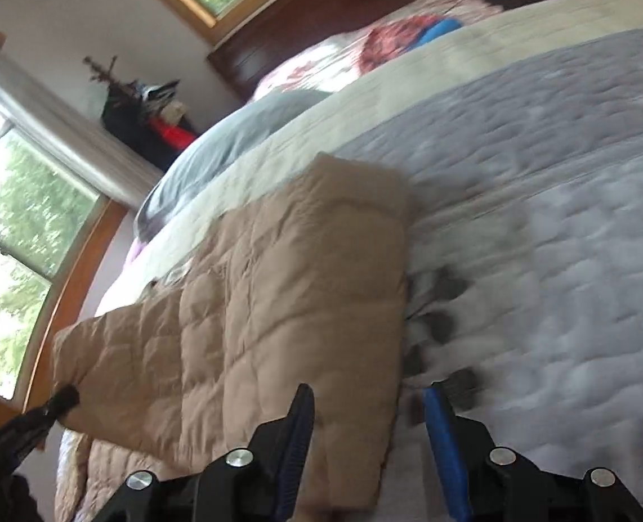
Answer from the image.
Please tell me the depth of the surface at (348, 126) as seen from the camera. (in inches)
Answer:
15.1 inches
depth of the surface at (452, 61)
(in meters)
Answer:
0.333 meters
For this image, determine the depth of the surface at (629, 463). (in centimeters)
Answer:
7.2 centimeters
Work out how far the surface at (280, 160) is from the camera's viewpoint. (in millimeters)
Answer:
460 millimeters
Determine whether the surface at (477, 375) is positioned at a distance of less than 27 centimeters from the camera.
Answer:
Yes
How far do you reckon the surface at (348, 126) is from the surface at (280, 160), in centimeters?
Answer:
11.6 centimeters
